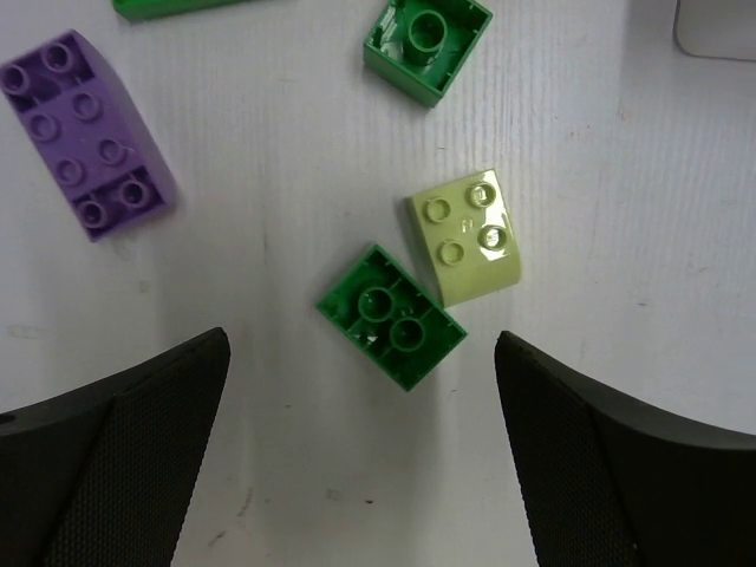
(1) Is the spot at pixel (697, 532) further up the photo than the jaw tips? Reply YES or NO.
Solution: NO.
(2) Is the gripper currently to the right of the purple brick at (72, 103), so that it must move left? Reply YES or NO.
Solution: YES
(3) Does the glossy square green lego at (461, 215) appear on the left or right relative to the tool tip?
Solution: The glossy square green lego at (461, 215)? right.
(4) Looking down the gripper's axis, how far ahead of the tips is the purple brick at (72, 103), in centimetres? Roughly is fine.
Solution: Around 6cm forward.
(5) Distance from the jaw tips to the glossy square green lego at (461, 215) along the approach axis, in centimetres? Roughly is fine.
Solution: Estimated 4cm.
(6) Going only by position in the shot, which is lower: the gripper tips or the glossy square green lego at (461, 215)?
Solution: The gripper tips are lower in the shot.
